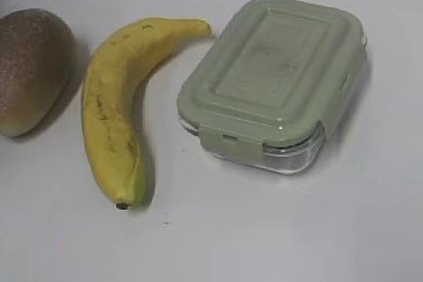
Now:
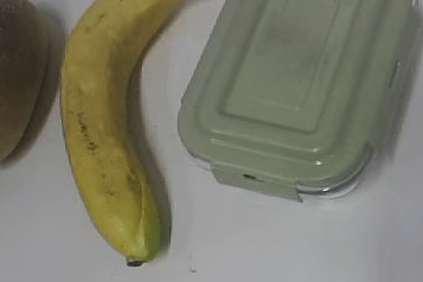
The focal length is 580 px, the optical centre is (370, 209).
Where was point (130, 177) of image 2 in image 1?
[130, 143]
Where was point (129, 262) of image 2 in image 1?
[118, 204]
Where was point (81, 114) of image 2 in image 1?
[99, 96]
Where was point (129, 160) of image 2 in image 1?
[131, 132]
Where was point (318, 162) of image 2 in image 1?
[280, 128]
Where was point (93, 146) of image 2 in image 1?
[104, 117]
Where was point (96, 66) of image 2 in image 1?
[116, 68]
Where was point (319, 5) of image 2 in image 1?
[294, 34]
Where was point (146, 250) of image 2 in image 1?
[133, 195]
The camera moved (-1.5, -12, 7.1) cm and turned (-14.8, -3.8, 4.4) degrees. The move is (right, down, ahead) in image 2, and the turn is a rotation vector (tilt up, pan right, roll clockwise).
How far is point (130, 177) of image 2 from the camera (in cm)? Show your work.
Match in image 1: (130, 143)
Lens distortion: small
Without the rotation = (130, 143) rotated by (14.8, 3.8, -4.4) degrees = (151, 5)
Parallax in y = 5 − 177 = -172 px
Pixels from centre = 5 − 209 = -204 px
Depth = (focal length × move down − pixels from centre × move ahead) / parallax = (580 × (-12) − (-204) × 7.1) / (-172) = (-6960 − (-1448.4)) / (-172) = -5511.6 / (-172) = 32.0 cm
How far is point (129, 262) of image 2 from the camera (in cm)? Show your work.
Match in image 1: (118, 204)
Lens distortion: small
Without the rotation = (118, 204) rotated by (14.8, 3.8, -4.4) degrees = (150, 71)
Parallax in y = 71 − 262 = -191 px
Pixels from centre = 71 − 209 = -138 px
Depth = (focal length × move down − pixels from centre × move ahead) / parallax = (580 × (-12) − (-138) × 7.1) / (-191) = (-6960 − (-979.8)) / (-191) = -5980.2 / (-191) = 31.3 cm
